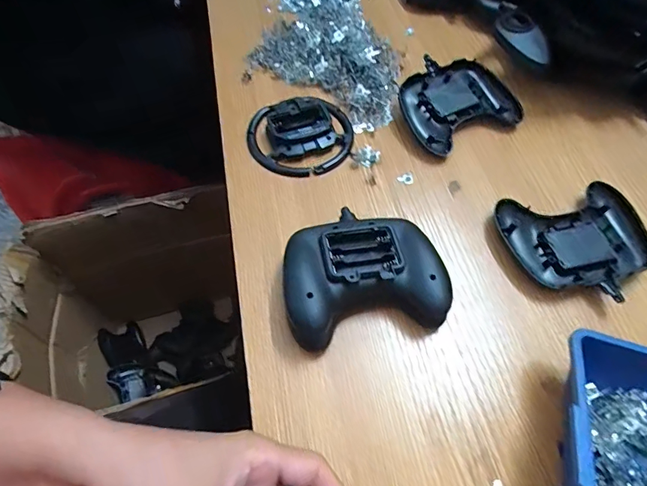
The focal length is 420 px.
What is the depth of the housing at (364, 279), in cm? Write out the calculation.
Edges: (282, 279), (450, 279)
Actual size ≈ 13.1 cm
Size in the image = 450 − 282 = 168 px
Distance = focal length × actual size ÷ size in the image = 420 × 13.1 ÷ 168 = 32.8 cm
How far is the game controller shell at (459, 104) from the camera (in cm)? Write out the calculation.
Edges: (408, 127), (504, 84)
Actual size ≈ 10.8 cm
Size in the image = √((504 − 408)² + (127 − 84)²) = 105 px
Distance = focal length × actual size ÷ size in the image = 420 × 10.8 ÷ 105 = 43.2 cm
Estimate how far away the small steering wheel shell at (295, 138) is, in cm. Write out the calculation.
Edges: (246, 137), (354, 137)
Actual size ≈ 10.5 cm
Size in the image = 354 − 246 = 108 px
Distance = focal length × actual size ÷ size in the image = 420 × 10.5 ÷ 108 = 40.8 cm
